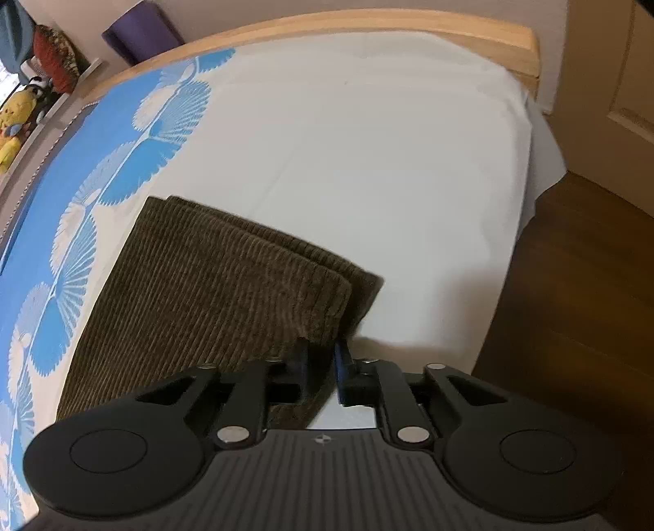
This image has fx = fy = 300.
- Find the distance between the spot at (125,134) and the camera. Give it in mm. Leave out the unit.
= 447
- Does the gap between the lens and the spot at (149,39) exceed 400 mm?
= Yes
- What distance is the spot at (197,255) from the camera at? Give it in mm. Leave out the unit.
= 234
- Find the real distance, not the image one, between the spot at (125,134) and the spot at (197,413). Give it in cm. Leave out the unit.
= 60.0
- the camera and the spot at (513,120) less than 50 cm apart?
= Yes
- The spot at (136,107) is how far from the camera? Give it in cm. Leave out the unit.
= 48.6
